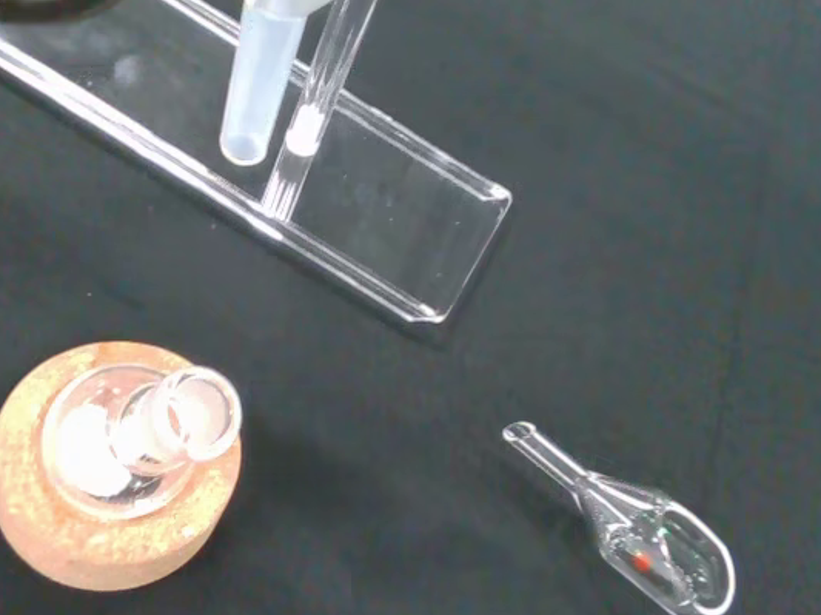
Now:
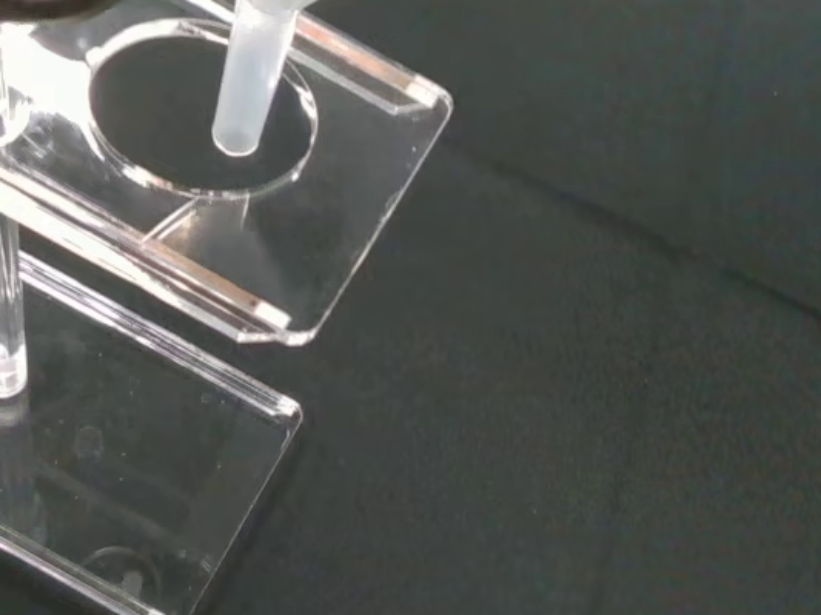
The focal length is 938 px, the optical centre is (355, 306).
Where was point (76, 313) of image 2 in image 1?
[341, 109]
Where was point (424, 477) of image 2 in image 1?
[601, 256]
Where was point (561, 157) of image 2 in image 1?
[685, 55]
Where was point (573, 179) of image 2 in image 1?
[696, 72]
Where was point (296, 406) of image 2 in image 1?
[506, 193]
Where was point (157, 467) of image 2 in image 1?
[411, 219]
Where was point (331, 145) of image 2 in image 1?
out of view
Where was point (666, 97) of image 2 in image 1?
[762, 25]
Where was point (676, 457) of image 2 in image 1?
[786, 272]
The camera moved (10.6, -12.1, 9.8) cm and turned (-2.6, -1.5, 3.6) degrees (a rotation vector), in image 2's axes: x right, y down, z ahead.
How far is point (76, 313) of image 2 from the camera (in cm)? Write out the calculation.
Match in image 1: (341, 109)
Lens distortion: small
Without the rotation = (341, 109) rotated by (2.6, 1.5, -3.6) degrees = (352, 65)
Shift in x = 352 − 76 = 276 px
Pixels from centre = 352 − 355 = -3 px
Depth = (focal length × move right − pixels from centre × move ahead) ÷ shift = (938 × 10.6 − (-3) × 9.8) ÷ 276 = (9942.8 − (-29.4)) ÷ 276 = 9972.2 ÷ 276 = 36.1 cm
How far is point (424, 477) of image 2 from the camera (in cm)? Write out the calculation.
Match in image 1: (601, 256)
Lens distortion: small
Without the rotation = (601, 256) rotated by (2.6, 1.5, -3.6) degrees = (623, 196)
Shift in y = 196 − 477 = -281 px
Pixels from centre = 196 − 306 = -110 px
Depth = (focal length × move down − pixels from centre × move ahead) ÷ shift = (938 × (-12.1) − (-110) × 9.8) ÷ (-281) = (-11349.8 − (-1078)) ÷ (-281) = -10271.8 ÷ (-281) = 36.6 cm
